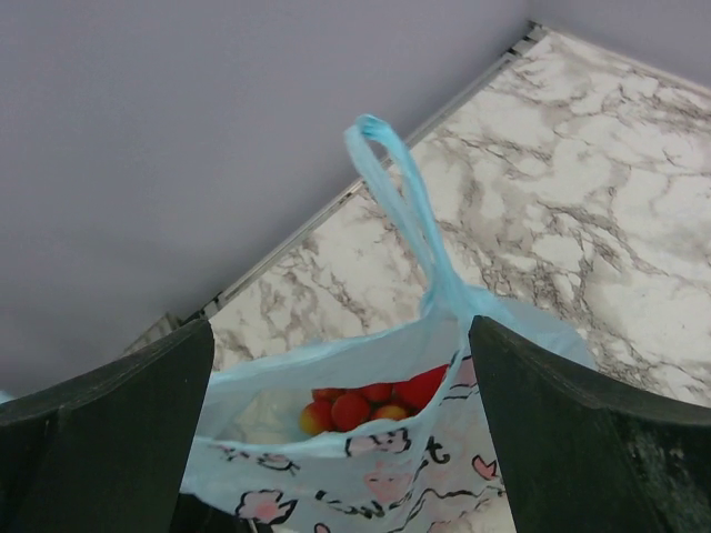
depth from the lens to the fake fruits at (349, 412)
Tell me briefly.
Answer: Estimated at 43.8 cm.
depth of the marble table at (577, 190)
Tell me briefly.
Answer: Estimated at 51.8 cm.
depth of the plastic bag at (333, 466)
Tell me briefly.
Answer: Estimated at 29.1 cm.
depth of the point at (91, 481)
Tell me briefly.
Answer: Estimated at 8.0 cm.
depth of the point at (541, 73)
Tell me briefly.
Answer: Estimated at 61.3 cm.
